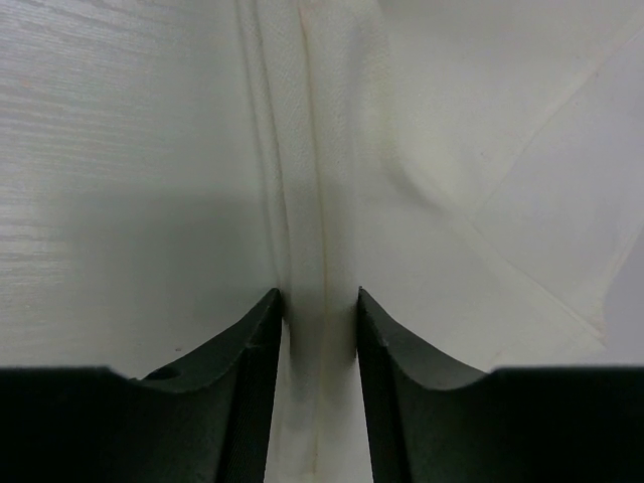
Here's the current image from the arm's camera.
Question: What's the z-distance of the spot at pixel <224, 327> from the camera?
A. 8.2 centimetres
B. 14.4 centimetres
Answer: B

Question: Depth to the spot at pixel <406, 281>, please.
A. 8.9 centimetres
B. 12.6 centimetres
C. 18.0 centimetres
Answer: C

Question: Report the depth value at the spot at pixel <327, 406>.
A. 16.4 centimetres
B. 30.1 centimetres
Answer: A

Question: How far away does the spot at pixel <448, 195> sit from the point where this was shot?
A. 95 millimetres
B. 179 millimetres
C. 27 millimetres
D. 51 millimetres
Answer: B

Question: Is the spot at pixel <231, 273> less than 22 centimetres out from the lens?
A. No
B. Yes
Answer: B

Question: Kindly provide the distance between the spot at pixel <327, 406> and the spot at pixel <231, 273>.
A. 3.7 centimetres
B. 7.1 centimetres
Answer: B

